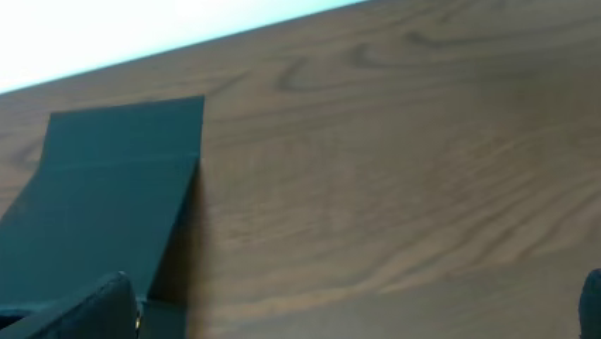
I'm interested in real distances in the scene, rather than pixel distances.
Straight-line distance, the spot at pixel (281, 141) to the spot at pixel (123, 319): 43.3 cm.
Seen from the camera, the spot at pixel (219, 322) lies at a depth of 47.2 cm.
The distance of the spot at pixel (538, 302) from the spot at pixel (464, 92) is about 23.1 cm.
From where the picture was taken, the spot at pixel (464, 92) is about 49.8 cm away.
